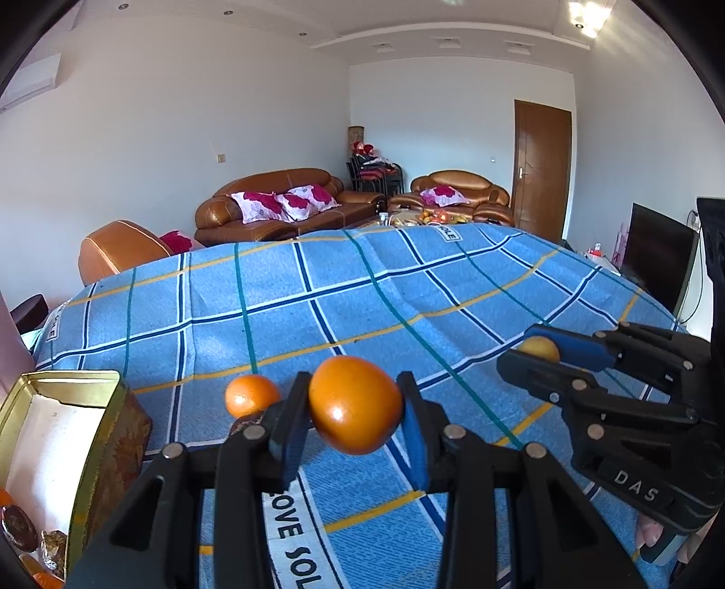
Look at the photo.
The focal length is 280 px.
**What's the smooth orange fruit seen at (356, 403)'s width? Measure in meters.**
About 0.036 meters across.

**What's the depth of the smooth orange fruit seen at (356, 403) in this frame? Measure in meters.**
It's about 0.090 meters away.

